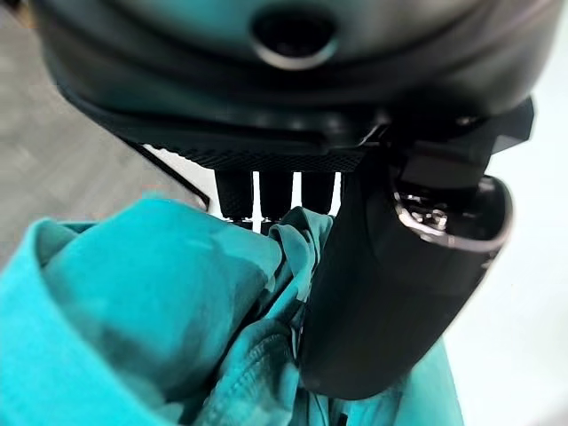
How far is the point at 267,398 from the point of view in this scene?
2.95 inches

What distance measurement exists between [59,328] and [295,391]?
0.212 ft

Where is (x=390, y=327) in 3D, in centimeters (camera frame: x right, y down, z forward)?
(2.3, 2.5, 6.5)

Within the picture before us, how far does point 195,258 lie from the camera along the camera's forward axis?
0.261 feet

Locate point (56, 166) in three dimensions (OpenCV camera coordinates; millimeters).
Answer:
(-646, -154, 720)

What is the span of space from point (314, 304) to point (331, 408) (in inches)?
1.59

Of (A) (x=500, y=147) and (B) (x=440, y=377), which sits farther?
(B) (x=440, y=377)

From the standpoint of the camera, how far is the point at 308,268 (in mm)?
100

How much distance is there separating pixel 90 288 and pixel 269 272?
0.050 m

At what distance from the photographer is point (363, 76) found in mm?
47

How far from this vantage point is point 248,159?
85mm

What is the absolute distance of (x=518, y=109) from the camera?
0.197 ft

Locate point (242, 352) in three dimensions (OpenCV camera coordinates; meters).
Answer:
(-0.016, 0.037, 0.077)

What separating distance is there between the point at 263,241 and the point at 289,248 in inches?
0.48

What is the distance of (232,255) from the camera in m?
0.087

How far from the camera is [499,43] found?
0.044 meters

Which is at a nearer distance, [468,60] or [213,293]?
[468,60]

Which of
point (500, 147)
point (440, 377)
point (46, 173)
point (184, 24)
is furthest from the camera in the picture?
point (46, 173)

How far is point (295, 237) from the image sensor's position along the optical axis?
0.349 feet

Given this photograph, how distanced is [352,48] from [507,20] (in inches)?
0.95

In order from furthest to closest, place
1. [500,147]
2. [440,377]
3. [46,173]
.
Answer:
1. [46,173]
2. [440,377]
3. [500,147]

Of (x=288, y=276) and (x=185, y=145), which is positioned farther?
(x=288, y=276)

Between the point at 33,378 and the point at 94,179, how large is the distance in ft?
3.041
